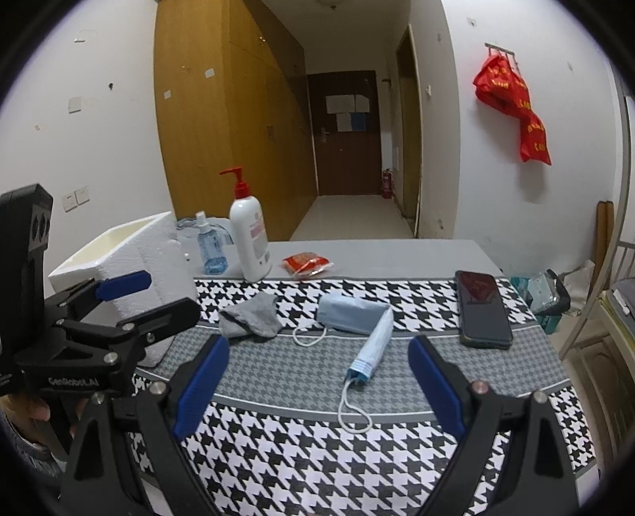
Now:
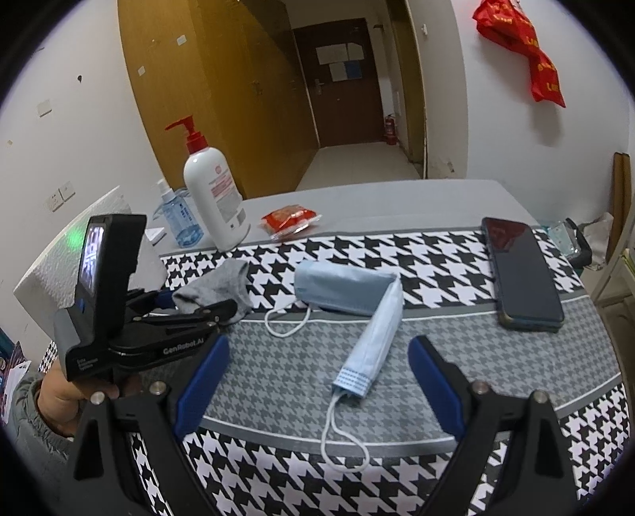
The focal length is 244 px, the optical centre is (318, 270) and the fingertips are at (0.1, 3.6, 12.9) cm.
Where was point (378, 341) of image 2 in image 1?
[378, 343]
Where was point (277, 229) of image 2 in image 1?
[297, 270]
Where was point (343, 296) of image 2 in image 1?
[352, 319]
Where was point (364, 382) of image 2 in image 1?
[369, 368]
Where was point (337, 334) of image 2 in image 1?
[346, 345]
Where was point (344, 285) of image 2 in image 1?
[354, 311]
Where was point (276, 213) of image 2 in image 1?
[296, 257]
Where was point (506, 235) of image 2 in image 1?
[473, 284]
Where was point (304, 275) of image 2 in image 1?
[327, 303]
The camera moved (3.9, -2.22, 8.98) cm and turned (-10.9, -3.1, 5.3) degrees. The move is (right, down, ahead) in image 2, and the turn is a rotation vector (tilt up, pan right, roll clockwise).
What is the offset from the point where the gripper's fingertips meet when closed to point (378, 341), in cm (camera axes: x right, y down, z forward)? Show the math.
Match in image 1: (378, 343)
Lens distortion: small
Corrected for the turn = (378, 343) rotated by (10.9, 3.1, -5.3) degrees = (394, 289)
Shift in y = 289 - 341 = -52 px
Pixels from centre = 289 - 270 = 19 px
Depth = (focal length × move down - pixels from centre × move ahead) / shift = (244 × (-2.22) - 19 × 8.98) / (-52) = (-541.68 - 170.62) / (-52) = -712.3 / (-52) = 13.7 cm
Right of the camera ≈ 3.6 cm
Down from the camera ≈ 4.2 cm
Offset = (right, down, depth) - fingertips = (3.6, 4.2, 13.7) - (0.1, 3.6, 12.9) = (3.5, 0.6, 0.8) cm
Between the fingers? maybe
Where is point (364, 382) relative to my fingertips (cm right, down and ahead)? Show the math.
Match in image 1: (369, 368)
Lens distortion: small
Corrected for the turn = (369, 368) rotated by (10.9, 3.1, -5.3) degrees = (386, 313)
Shift in y = 313 - 382 = -69 px
Pixels from centre = 313 - 270 = 43 px
Depth = (focal length × move down - pixels from centre × move ahead) / shift = (244 × (-2.22) - 43 × 8.98) / (-69) = (-541.68 - 386.14) / (-69) = -927.82 / (-69) = 13.4 cm
Right of the camera ≈ 2.8 cm
Down from the camera ≈ 6.7 cm
Offset = (right, down, depth) - fingertips = (2.8, 6.7, 13.4) - (0.1, 3.6, 12.9) = (2.7, 3.1, 0.5) cm
Between the fingers? no
